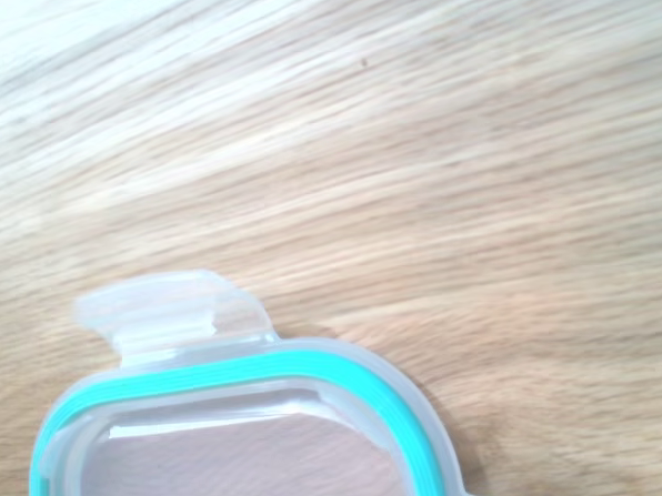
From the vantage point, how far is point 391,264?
0.519 feet

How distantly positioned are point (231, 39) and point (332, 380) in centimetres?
9.3

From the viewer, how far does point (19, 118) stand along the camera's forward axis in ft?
0.693

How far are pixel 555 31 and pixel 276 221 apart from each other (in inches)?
3.12

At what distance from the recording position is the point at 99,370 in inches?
7.77

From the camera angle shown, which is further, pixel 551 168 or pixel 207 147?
pixel 207 147

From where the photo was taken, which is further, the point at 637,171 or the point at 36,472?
the point at 36,472

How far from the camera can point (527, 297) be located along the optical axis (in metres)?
0.145

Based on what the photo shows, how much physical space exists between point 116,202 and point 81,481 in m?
0.081

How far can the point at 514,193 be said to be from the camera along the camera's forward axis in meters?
0.146

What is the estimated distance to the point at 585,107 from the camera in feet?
0.461

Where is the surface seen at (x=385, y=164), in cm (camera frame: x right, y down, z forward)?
(1.3, -2.0, 15.9)

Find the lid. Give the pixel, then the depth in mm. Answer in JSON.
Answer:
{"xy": [247, 426], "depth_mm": 173}

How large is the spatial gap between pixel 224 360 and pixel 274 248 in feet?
0.104

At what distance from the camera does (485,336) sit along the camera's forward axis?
148mm

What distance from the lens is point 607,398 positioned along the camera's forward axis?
5.42 inches

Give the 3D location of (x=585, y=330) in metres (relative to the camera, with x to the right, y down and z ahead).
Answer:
(0.054, 0.017, 0.140)

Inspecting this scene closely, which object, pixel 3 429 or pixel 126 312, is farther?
pixel 3 429
